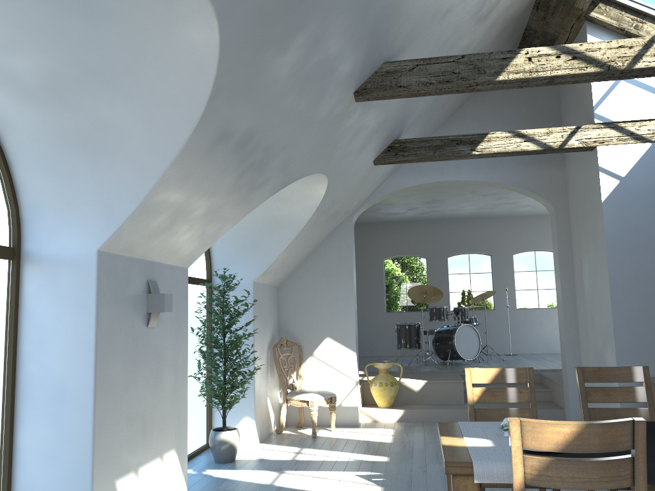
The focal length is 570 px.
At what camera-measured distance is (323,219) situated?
6657 millimetres

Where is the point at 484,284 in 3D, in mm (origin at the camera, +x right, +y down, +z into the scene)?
(3402, 852, 12290)

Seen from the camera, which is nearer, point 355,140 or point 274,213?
point 355,140

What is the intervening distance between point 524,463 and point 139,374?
2566 millimetres

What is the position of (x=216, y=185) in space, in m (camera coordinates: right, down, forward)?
(-0.75, -0.40, 3.83)

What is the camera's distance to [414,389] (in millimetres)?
7863

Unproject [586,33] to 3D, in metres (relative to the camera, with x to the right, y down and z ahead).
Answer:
(2.79, -2.28, 6.10)

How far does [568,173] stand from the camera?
7082 mm

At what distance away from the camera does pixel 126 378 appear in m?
3.56

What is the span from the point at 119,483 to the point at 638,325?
4.96 m

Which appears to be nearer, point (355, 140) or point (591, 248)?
point (355, 140)

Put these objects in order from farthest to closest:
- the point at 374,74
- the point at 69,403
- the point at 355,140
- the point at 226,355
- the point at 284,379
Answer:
the point at 284,379
the point at 226,355
the point at 355,140
the point at 374,74
the point at 69,403

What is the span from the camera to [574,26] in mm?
6319

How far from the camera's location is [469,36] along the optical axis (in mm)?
5452

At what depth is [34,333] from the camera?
10.9 feet

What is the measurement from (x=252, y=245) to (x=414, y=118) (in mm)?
2286

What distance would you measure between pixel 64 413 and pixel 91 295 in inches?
26.8

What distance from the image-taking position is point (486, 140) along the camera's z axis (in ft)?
20.2

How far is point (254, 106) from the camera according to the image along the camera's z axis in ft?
11.1

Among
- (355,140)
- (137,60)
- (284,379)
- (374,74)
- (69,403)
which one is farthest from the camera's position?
(284,379)

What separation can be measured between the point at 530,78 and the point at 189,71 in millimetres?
2594

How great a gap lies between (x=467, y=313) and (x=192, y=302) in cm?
587

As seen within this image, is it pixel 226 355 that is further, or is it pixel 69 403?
pixel 226 355
